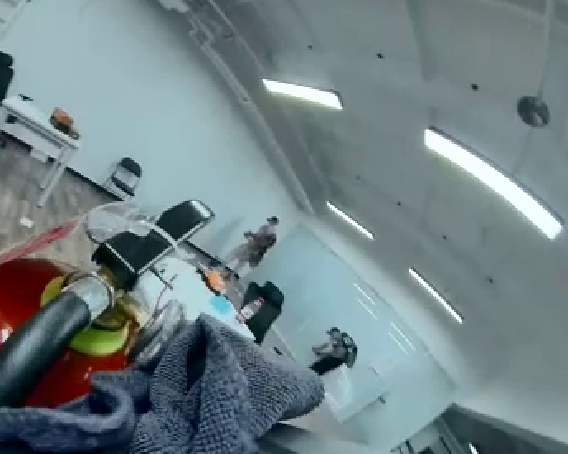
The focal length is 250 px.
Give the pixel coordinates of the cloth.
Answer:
[192, 433]

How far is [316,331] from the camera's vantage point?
18.573 feet

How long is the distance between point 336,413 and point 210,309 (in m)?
4.866

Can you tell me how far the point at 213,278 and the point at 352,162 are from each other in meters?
4.565

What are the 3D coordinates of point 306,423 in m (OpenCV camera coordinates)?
(0.545, 2.756, 3.090)

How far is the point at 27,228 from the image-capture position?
4.544 feet

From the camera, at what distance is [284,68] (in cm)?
423.2

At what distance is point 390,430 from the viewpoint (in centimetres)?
408.5

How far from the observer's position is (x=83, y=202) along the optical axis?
8.870ft

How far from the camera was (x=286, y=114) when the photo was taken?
4874 mm

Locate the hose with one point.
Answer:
[15,362]

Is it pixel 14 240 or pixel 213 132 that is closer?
pixel 14 240

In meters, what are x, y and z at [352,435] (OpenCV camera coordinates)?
(1.736, 3.942, 4.204)

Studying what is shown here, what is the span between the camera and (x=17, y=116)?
131.6cm

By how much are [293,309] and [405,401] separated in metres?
3.172

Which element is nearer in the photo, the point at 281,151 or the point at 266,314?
the point at 266,314

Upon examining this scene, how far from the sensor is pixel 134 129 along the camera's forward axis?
11.695 ft

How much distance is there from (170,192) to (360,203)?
4448 millimetres

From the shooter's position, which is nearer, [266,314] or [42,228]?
[42,228]
